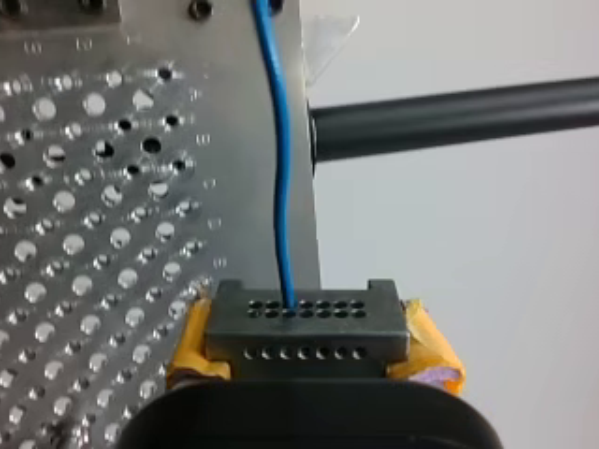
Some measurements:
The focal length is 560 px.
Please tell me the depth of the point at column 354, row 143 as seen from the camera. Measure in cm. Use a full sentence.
The estimated depth of the point at column 354, row 143 from the camera is 30.1 cm.
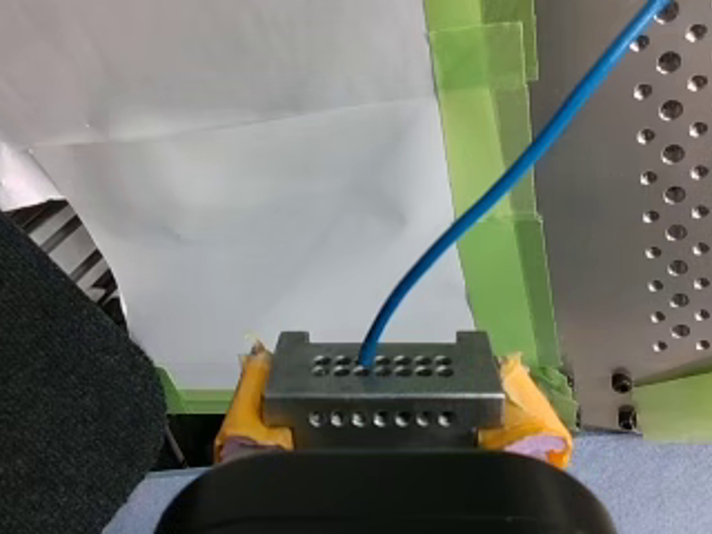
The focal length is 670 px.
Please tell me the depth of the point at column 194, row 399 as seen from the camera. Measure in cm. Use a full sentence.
The estimated depth of the point at column 194, row 399 from the camera is 51.3 cm.
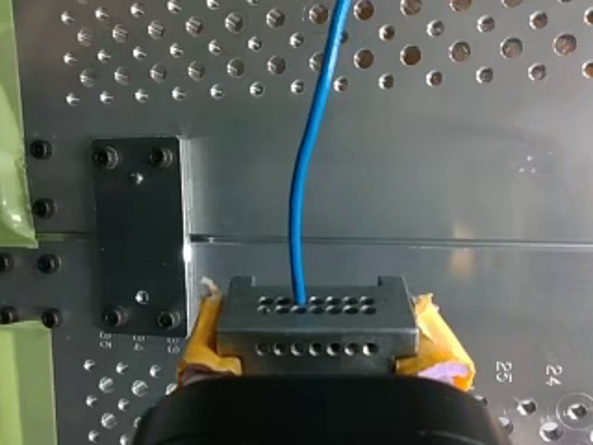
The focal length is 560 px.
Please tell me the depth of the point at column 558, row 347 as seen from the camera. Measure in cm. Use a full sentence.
The estimated depth of the point at column 558, row 347 from the camera is 23.2 cm.
